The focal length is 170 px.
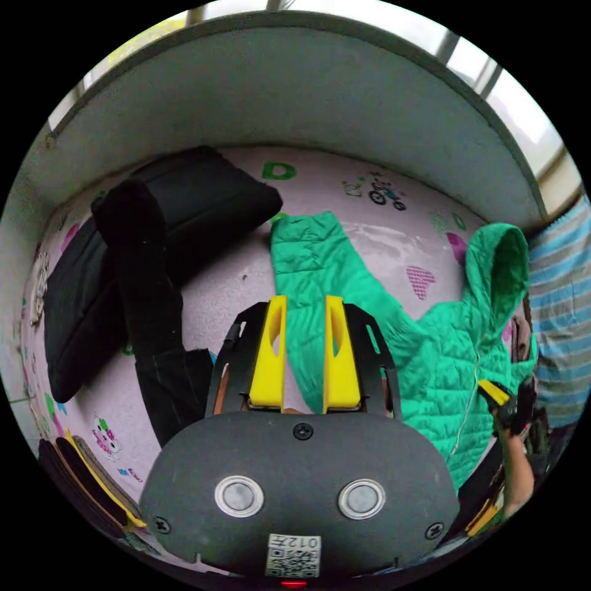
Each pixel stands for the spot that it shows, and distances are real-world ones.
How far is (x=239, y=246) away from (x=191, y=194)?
0.124 metres

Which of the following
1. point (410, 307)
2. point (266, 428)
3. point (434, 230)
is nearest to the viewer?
point (266, 428)

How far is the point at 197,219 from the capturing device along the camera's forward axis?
0.202 metres

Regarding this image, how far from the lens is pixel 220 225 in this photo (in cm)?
22.4

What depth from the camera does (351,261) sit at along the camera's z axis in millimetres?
281

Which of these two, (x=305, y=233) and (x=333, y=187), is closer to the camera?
(x=305, y=233)

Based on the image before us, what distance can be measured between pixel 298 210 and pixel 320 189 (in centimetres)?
9.5

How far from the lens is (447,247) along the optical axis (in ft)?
1.228

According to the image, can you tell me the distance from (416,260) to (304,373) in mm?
346

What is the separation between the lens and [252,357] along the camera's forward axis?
3.07 inches

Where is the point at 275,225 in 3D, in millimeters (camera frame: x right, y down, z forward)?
(-42, -136, 288)

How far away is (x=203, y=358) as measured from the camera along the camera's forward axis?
0.211 meters

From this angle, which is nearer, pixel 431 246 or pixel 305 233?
pixel 305 233

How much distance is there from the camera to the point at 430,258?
0.350m

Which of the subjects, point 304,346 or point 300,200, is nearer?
point 304,346

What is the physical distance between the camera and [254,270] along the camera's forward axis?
0.938ft

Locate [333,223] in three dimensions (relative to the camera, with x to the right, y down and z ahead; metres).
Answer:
(0.065, -0.146, 0.299)

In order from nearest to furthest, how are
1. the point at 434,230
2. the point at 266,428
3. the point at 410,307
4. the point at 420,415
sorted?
the point at 266,428
the point at 420,415
the point at 410,307
the point at 434,230

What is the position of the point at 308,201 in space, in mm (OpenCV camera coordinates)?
(21, -218, 341)

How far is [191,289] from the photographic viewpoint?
26.5 centimetres

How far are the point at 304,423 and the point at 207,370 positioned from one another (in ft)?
0.692

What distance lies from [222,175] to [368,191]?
35.3 cm

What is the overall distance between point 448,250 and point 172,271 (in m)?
0.655
